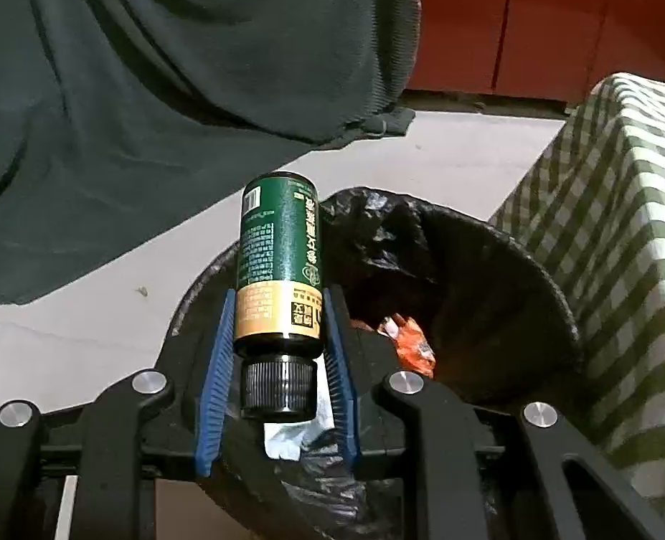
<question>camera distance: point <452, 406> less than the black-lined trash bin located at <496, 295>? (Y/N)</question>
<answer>Y</answer>
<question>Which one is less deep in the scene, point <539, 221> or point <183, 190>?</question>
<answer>point <539, 221></answer>
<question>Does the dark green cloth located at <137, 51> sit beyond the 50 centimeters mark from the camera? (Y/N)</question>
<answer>Y</answer>
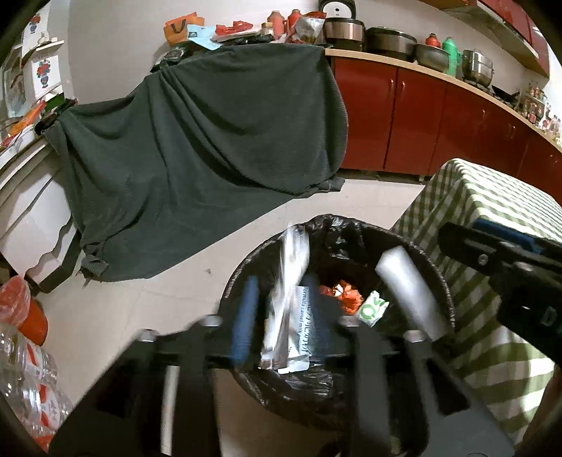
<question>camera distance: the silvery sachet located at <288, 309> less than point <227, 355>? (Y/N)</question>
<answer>N</answer>
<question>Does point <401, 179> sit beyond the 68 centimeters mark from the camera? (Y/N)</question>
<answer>Y</answer>
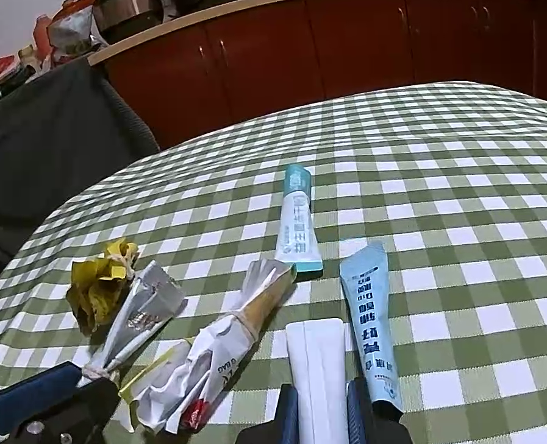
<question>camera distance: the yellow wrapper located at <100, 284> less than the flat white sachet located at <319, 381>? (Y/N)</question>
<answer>N</answer>
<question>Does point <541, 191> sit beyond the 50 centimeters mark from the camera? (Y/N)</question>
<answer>N</answer>
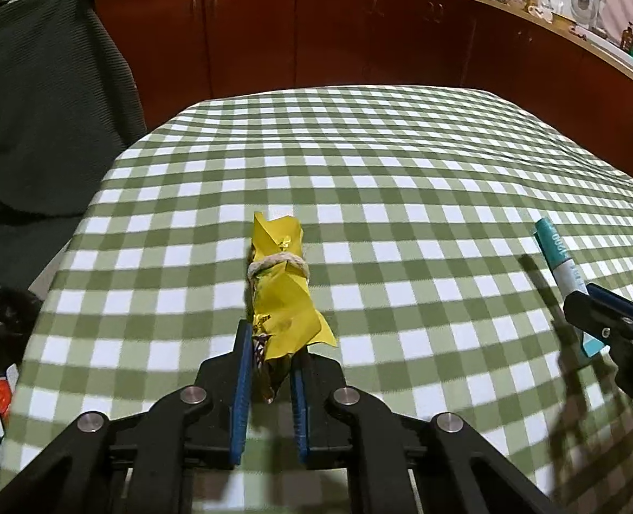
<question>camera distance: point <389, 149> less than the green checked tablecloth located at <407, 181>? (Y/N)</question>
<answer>N</answer>
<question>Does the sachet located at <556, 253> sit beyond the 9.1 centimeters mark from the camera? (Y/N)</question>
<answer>Y</answer>
